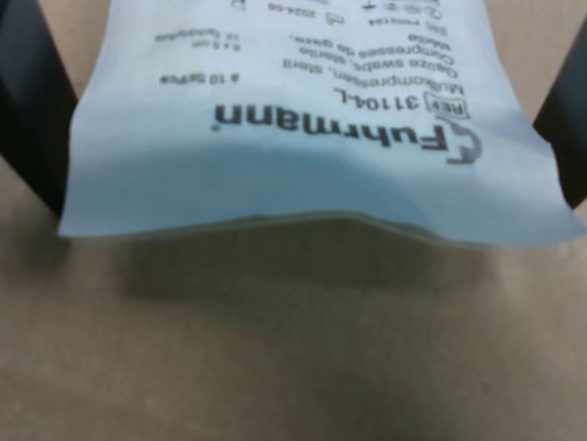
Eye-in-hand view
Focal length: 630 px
- cotton packet position in the image: (x=304, y=128)
- the point at (x=410, y=1) observed depth (centimeters): 11.5
